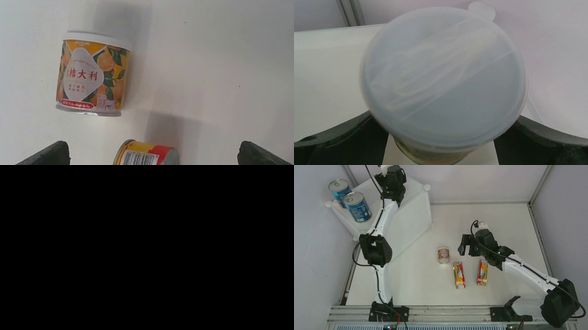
Say whether the orange-labelled can near (x=92, y=74) is less than 7 cm from the pincer tips.
no
